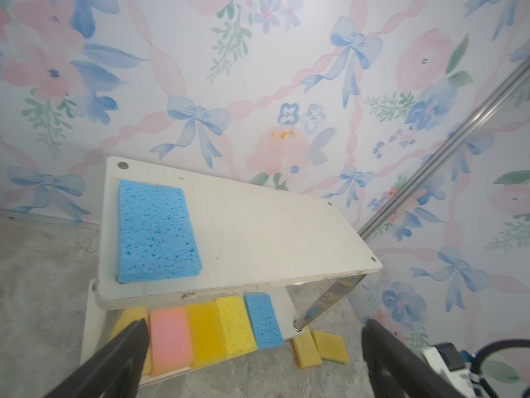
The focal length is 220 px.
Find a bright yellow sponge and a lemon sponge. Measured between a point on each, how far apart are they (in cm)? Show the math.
Bright yellow sponge: at (240, 343), depth ≈ 48.8 cm
Lemon sponge: at (207, 336), depth ≈ 45.6 cm
Offset in the image plane ≈ 7.3 cm
Depth offset = 48.8 - 45.6 = 3.2 cm
Distance = sqrt(offset in the image plane^2 + depth offset^2) = sqrt(7.3^2 + 3.2^2) = 8.0 cm
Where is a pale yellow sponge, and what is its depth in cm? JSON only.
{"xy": [331, 344], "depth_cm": 68.4}
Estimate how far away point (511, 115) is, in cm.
65.8
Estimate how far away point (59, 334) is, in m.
0.420
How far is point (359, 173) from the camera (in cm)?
77.4
